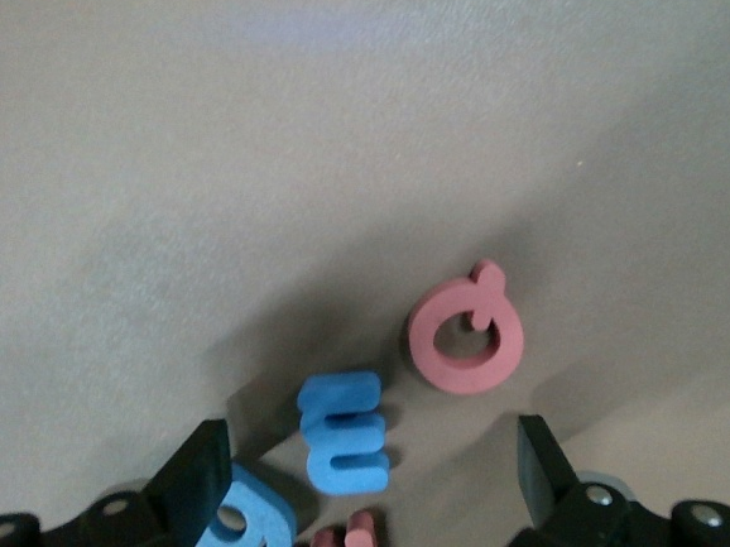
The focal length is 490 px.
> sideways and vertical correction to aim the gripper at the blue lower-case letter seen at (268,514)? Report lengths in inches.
Left: 1.2 inches, down: 0.8 inches.
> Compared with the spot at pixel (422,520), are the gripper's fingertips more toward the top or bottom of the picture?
Top.
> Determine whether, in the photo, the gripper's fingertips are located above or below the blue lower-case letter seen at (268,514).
Above.
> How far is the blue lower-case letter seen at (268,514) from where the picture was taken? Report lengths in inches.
Around 5.8 inches.
